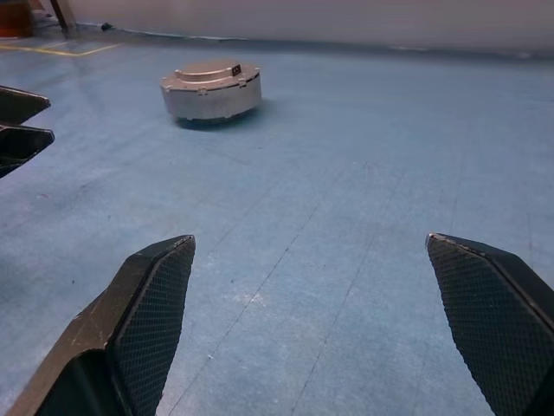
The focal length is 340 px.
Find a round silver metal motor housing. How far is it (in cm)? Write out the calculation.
Position in the image: (218, 90)
Edges: (164, 98), (259, 84)
Apparent span = √((259 − 164)² + (98 − 84)²) = 96 px
Real span ≈ 9.6 cm
Depth = focal length × real span ÷ apparent span = 340 × 9.6 ÷ 96 = 34.0 cm
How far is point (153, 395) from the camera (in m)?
0.072
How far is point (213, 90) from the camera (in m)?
0.317
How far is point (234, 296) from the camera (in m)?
0.179
